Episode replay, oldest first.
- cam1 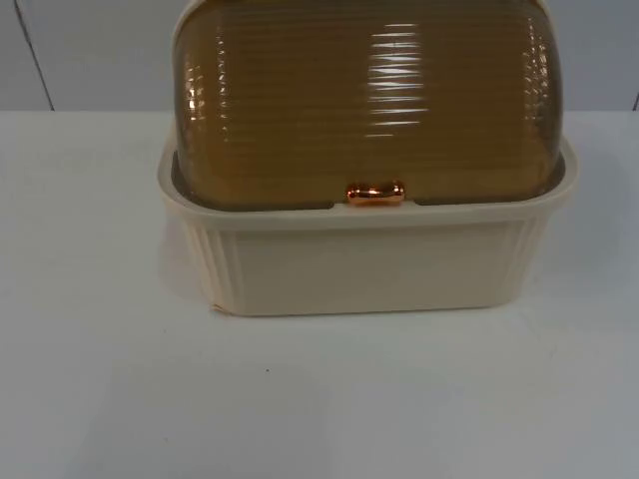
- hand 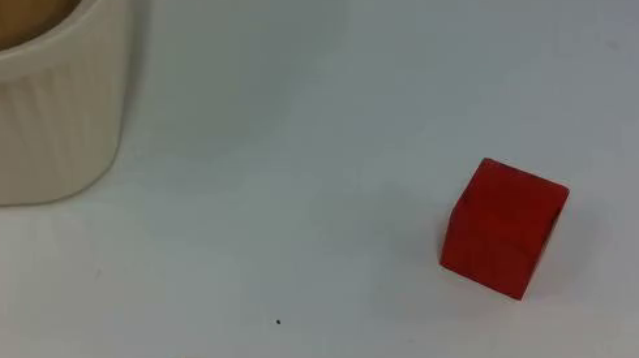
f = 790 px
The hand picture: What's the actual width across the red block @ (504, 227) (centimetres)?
5.0cm

